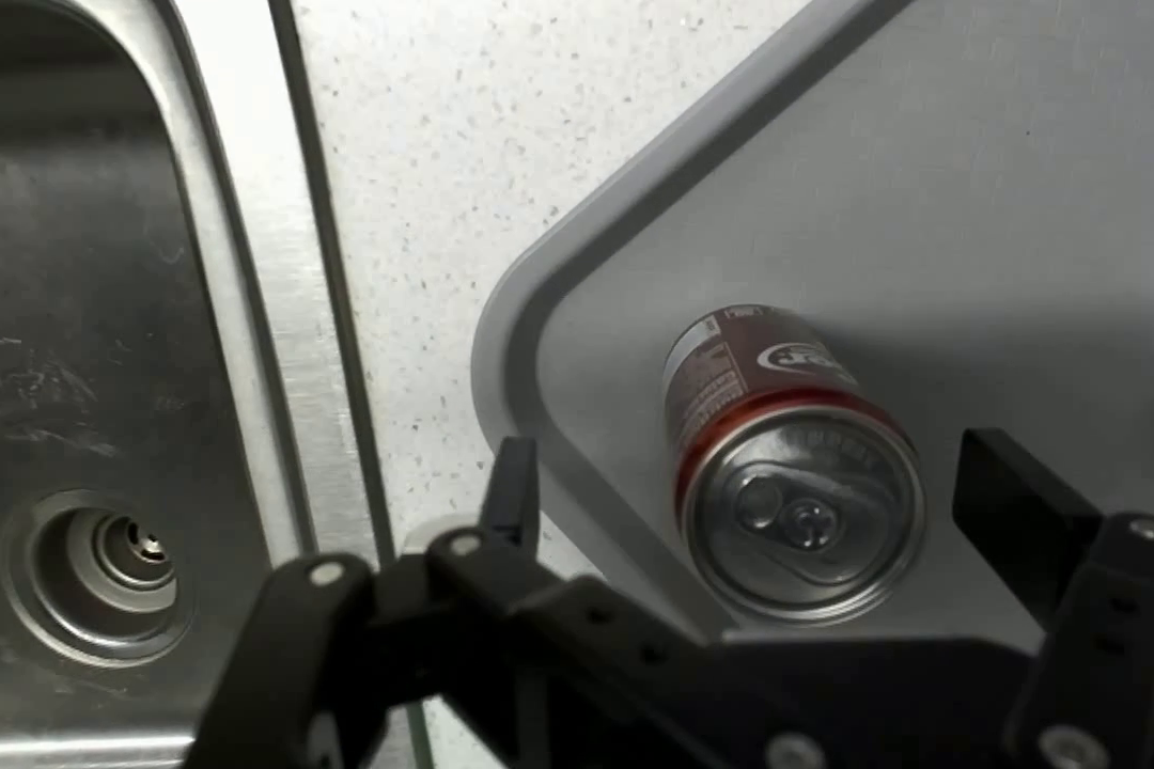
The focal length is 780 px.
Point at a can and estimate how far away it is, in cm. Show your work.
Position in the image: (800, 500)
Opposite edges: (675, 475), (913, 450)
Span in the image = √((913 − 675)² + (475 − 450)²) = 239 px
True span ≈ 5.1 cm
Distance from the camera = focal length × true span / span in the image = 780 × 5.1 / 239 = 16.6 cm
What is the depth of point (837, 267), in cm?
26.0
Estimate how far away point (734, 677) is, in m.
0.08
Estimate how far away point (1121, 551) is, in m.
0.11
